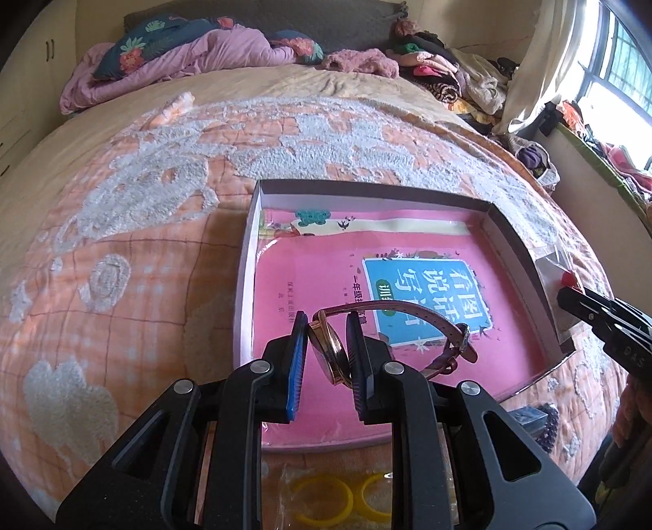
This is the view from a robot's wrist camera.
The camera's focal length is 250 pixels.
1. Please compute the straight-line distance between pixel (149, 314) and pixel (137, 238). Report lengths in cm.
About 8 centimeters.
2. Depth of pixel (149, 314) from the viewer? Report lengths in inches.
6 inches from the camera.
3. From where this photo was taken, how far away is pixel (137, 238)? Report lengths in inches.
Pixel (137, 238) sits about 8 inches away.
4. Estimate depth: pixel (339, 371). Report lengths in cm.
10 centimeters, roughly.
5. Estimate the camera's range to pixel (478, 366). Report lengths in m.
Pixel (478, 366) sits about 0.17 meters away.
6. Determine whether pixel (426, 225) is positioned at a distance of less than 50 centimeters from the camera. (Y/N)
Y
